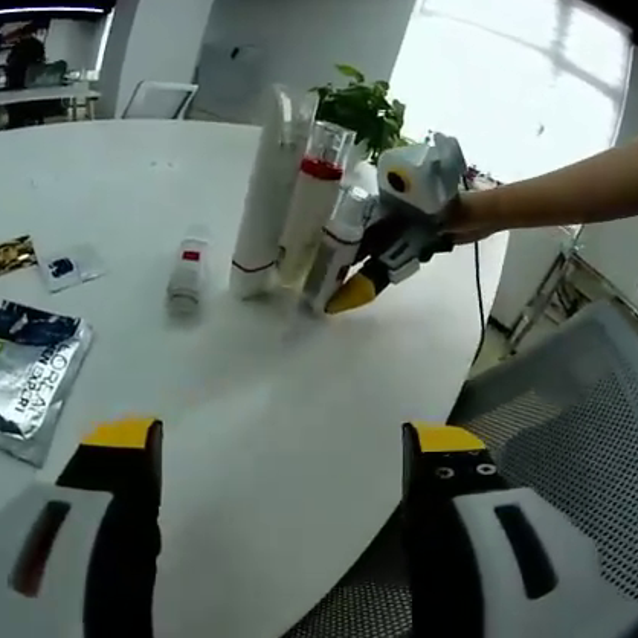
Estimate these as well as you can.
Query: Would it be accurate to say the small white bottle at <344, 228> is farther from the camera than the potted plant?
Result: no
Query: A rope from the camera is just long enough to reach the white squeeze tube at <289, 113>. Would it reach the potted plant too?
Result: no
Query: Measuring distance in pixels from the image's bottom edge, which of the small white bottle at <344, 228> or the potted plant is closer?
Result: the small white bottle
